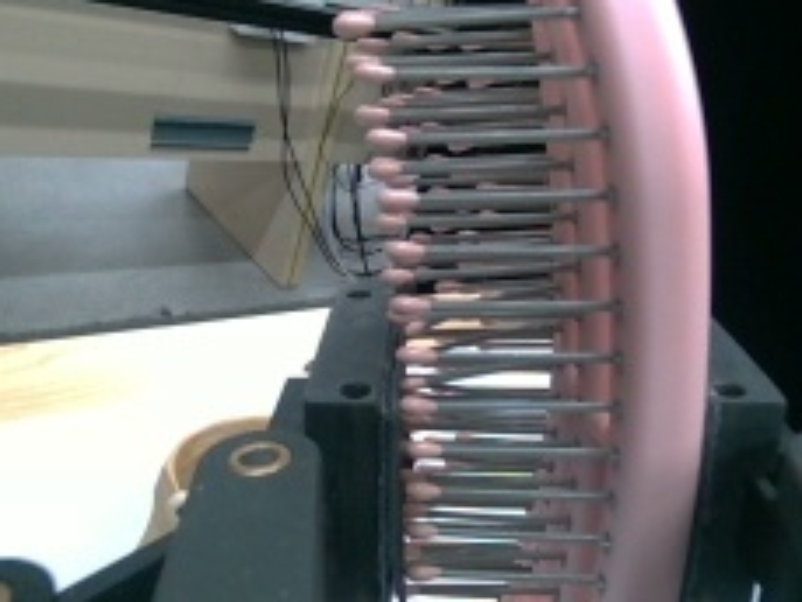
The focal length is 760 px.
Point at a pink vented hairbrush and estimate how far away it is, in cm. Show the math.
Position in the image: (534, 120)
Opposite edges: (391, 303), (705, 278)
Size in pixels = √((705 - 391)² + (303 - 278)²) = 315 px
Actual size ≈ 3.5 cm
Depth = focal length × actual size / size in pixels = 760 × 3.5 / 315 = 8.4 cm
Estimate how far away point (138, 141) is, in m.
1.446
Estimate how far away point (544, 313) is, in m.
0.082
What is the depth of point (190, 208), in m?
2.066
